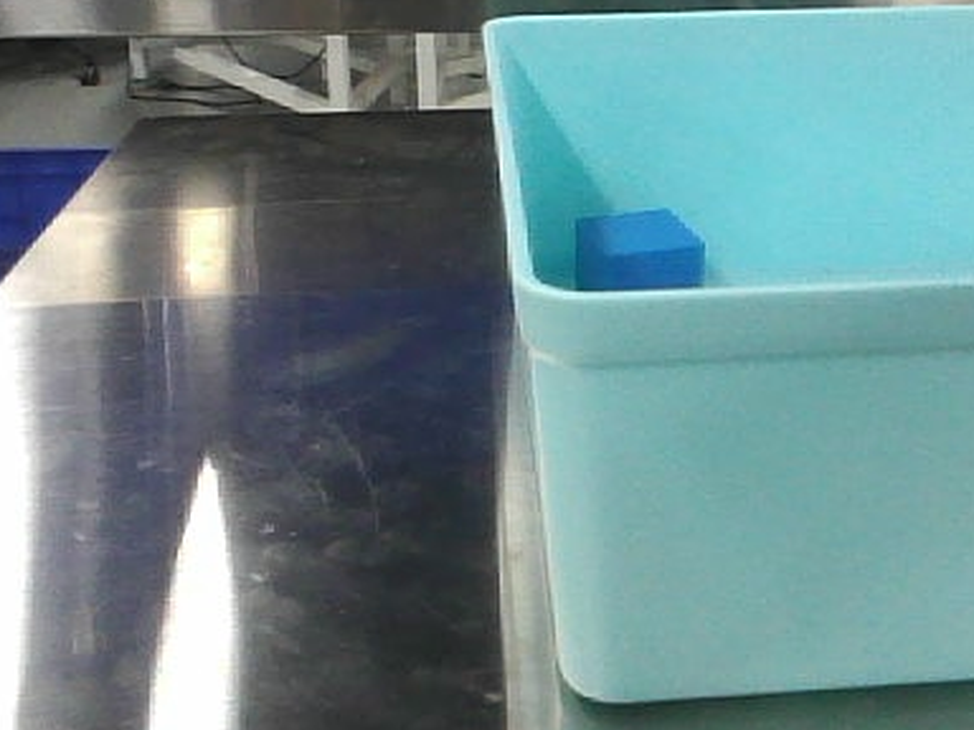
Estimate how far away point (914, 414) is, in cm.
24.2
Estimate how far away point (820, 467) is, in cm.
24.6
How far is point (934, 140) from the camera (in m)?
0.463
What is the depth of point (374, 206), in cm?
70.5
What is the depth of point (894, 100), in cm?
45.7
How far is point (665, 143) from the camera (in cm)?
45.8
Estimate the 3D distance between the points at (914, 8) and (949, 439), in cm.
25.0
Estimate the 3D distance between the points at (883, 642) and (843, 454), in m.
0.050
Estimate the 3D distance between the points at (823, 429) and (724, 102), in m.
0.233
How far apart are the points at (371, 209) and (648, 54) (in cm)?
29.6
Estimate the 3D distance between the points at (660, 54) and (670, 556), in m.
0.241
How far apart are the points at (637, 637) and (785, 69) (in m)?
0.253
